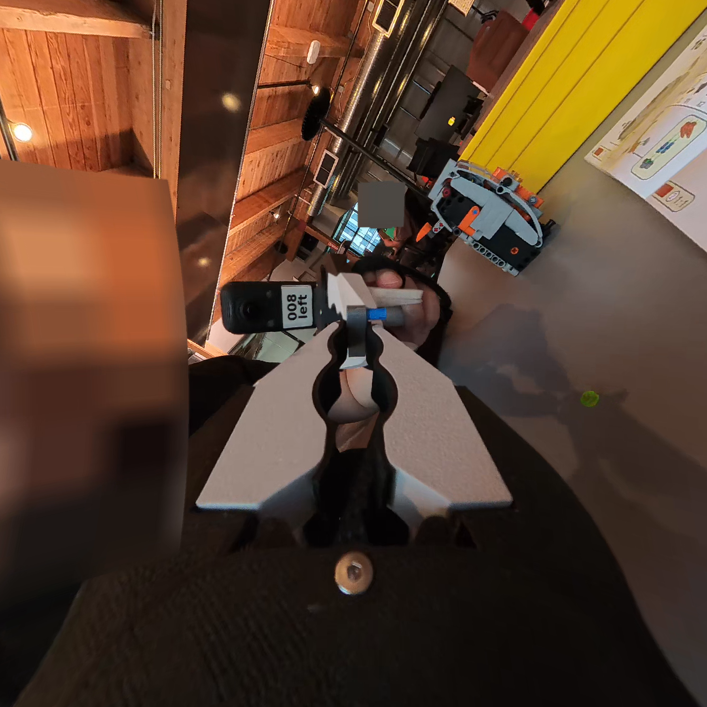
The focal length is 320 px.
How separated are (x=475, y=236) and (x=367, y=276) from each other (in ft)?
0.46

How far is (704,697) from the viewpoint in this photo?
8.0 cm

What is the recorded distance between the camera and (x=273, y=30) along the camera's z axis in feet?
12.29

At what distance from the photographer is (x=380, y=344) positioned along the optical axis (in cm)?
11.6

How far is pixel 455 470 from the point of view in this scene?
70 mm

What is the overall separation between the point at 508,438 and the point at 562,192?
379 millimetres

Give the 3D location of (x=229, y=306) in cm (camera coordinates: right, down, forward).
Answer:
(-10.2, -3.9, 26.6)

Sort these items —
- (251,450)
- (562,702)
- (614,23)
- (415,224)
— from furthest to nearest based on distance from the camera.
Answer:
1. (415,224)
2. (614,23)
3. (251,450)
4. (562,702)

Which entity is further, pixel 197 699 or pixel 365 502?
pixel 365 502

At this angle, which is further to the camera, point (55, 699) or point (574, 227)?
point (574, 227)

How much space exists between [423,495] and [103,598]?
2.26 inches

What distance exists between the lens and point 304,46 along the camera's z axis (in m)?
4.10

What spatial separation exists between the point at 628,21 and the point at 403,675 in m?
0.51

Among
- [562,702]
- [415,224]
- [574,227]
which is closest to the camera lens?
[562,702]

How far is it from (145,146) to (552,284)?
4.12 meters

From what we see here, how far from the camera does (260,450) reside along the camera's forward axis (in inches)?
2.98

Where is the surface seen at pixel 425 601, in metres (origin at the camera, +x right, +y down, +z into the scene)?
(0.011, 0.036, 0.047)

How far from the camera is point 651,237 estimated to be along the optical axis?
0.18 m

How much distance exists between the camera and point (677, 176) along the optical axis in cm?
18.1

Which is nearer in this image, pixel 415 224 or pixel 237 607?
pixel 237 607

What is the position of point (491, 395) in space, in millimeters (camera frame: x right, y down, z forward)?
(106, 32, 243)

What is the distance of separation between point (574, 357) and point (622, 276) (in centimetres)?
5.7

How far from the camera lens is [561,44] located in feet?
1.03
